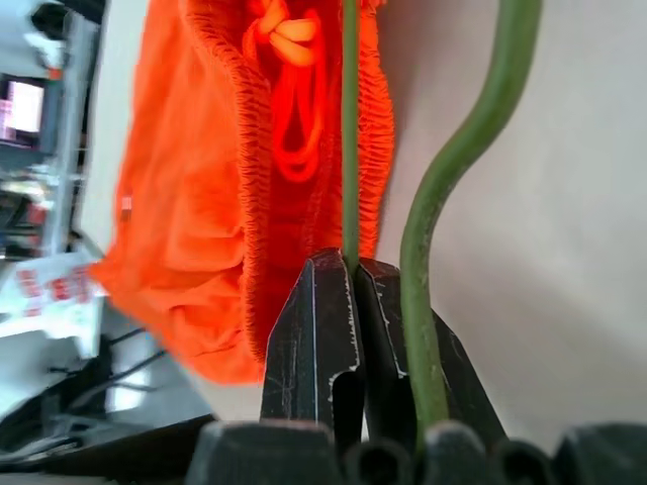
Is the spot at pixel (x=420, y=207) or is the spot at pixel (x=518, y=182) the farther one from the camera? Tell me briefly.
It would be the spot at pixel (x=518, y=182).

Let me check the distance from the spot at pixel (x=555, y=271) to the spot at pixel (x=518, y=182). Tell me briefly.
Close to 2.8 centimetres.

Depth of the spot at pixel (x=563, y=240) from the viewer? Tell me briefly.
Roughly 10.7 centimetres from the viewpoint.

Work out which of the spot at pixel (x=555, y=271) and the spot at pixel (x=404, y=151) is closer to the camera. Tell me briefly.
Looks like the spot at pixel (x=555, y=271).

